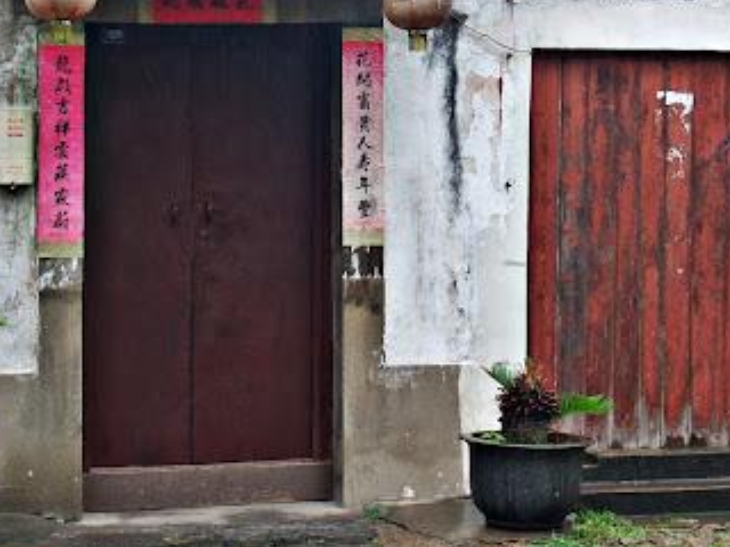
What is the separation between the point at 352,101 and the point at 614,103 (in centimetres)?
163

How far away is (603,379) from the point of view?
10.5 metres

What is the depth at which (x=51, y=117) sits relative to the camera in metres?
9.46

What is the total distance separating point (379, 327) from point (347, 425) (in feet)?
1.86

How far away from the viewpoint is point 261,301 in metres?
10.4

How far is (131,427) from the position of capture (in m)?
10.2

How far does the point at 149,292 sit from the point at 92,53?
1.38 metres

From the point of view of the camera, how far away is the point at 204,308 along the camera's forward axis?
1027 cm

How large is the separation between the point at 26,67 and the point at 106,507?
8.07 feet

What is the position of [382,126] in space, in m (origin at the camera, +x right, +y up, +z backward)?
(0.09, 0.81, -9.90)

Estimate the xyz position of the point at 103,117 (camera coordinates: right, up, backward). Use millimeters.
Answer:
(-1460, 873, -10033)

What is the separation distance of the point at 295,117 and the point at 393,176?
71 centimetres

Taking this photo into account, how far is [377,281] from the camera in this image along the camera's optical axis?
999 centimetres

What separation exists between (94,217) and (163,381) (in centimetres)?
101

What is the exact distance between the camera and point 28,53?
31.0 ft

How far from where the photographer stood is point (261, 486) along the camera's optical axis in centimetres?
1027

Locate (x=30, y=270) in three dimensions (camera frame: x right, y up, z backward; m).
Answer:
(-1.77, 0.02, -9.54)

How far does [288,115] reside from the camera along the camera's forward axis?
10289mm
